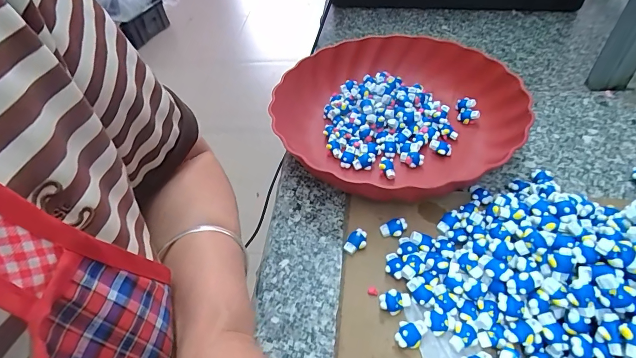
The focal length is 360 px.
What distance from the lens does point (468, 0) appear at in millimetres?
733

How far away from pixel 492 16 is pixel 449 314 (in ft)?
1.834

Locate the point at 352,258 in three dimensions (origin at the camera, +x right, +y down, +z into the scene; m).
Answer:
(0.029, 0.065, 0.296)

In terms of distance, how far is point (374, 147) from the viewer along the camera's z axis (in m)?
0.367

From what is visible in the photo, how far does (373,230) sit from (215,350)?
17.8 centimetres

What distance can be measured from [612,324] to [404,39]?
35.6cm

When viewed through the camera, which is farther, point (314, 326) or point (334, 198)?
point (334, 198)

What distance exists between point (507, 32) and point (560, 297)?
48.5 cm

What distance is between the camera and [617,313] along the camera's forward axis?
21.4 cm

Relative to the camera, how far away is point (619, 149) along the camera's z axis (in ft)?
1.173

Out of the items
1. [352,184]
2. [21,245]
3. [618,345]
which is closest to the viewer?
[21,245]

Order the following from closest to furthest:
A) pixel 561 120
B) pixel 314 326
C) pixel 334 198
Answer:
pixel 314 326 < pixel 334 198 < pixel 561 120

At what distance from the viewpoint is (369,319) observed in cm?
26.1

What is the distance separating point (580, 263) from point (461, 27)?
0.472 m

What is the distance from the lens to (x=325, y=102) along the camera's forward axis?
0.426 m

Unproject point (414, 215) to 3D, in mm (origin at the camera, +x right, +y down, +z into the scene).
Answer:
(84, 32, 318)

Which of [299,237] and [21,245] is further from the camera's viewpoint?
[299,237]

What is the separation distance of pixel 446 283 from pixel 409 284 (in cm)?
2.6

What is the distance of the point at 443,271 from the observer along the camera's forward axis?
0.261 metres

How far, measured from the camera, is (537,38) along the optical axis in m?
0.551

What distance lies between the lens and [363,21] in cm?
64.1

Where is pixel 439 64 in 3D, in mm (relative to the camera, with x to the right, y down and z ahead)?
(148, -139, 443)

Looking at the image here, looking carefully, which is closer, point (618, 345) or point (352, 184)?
point (618, 345)
